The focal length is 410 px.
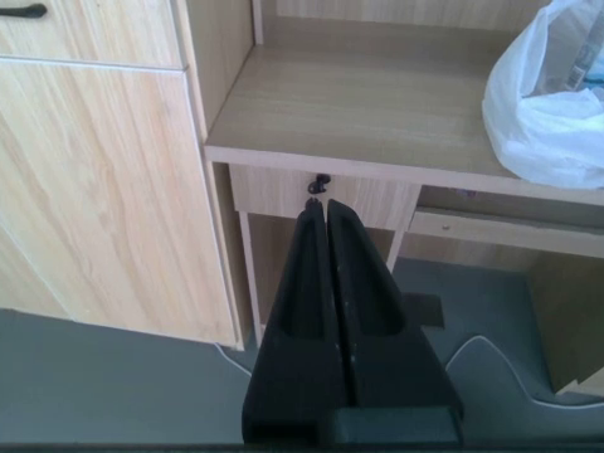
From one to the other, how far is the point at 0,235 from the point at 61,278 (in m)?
0.147

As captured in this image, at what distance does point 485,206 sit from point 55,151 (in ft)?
2.233

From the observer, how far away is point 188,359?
104.4 cm

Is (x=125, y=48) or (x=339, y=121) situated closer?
(x=125, y=48)

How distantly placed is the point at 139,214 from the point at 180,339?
0.444 meters

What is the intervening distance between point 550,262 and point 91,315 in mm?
1198

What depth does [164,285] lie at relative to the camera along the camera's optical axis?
85.4 centimetres

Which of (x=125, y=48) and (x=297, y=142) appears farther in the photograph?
(x=297, y=142)

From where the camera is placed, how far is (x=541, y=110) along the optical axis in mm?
518

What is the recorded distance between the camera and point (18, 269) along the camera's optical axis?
2.897 feet

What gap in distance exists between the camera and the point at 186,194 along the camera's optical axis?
2.179 ft

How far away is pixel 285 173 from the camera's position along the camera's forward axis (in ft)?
2.052

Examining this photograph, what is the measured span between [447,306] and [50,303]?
41.69 inches

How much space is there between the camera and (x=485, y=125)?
601 millimetres

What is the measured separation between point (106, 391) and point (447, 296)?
0.958 meters

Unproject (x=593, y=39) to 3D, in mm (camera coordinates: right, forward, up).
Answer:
(413, 609, 266)

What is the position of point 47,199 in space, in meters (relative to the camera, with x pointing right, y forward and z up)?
(-0.449, 0.705, 0.047)

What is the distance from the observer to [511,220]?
665 millimetres

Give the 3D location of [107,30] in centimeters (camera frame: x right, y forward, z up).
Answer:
(-23.4, 48.9, 23.6)

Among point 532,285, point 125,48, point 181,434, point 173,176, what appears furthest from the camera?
point 532,285

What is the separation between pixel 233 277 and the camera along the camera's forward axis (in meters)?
0.843

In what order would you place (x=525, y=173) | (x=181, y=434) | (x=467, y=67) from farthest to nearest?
(x=181, y=434), (x=467, y=67), (x=525, y=173)

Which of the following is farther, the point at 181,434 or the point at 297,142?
the point at 181,434
